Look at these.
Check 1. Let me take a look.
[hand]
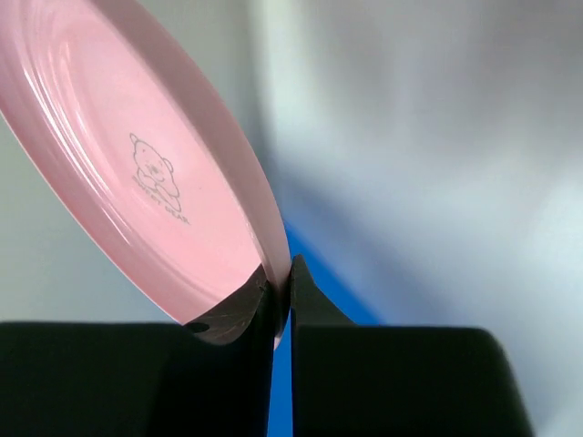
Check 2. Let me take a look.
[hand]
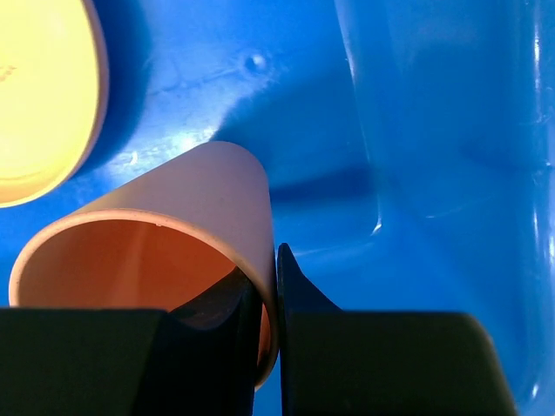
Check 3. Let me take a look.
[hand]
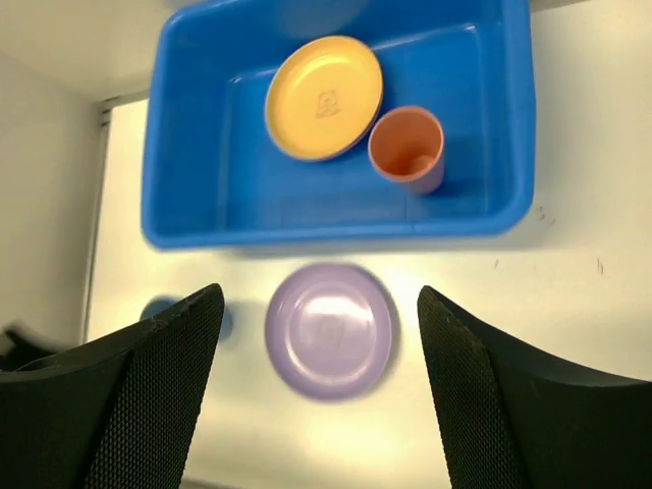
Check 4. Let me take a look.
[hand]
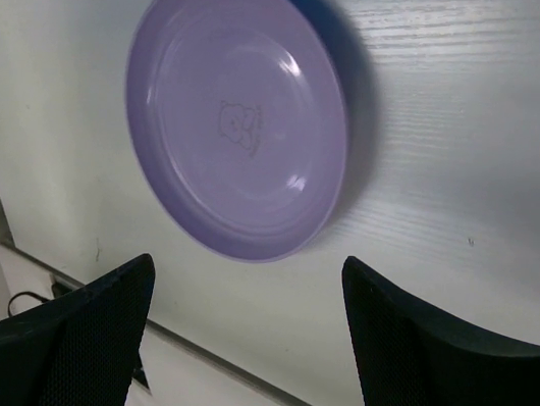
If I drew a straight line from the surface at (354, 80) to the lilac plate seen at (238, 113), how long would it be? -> 90 mm
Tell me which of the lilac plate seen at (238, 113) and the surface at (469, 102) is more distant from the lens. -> the lilac plate seen at (238, 113)
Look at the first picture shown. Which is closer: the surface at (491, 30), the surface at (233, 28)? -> the surface at (491, 30)
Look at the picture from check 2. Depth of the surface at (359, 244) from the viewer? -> 267 mm
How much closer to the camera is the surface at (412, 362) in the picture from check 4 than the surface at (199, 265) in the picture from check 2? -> 94 mm
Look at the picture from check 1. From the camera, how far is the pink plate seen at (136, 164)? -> 181 mm
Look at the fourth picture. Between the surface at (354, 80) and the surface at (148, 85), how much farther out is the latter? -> 85 mm
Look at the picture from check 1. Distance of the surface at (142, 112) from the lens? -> 147 mm
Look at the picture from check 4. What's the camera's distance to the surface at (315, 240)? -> 293 mm
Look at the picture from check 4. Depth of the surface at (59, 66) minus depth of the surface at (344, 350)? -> 102 mm
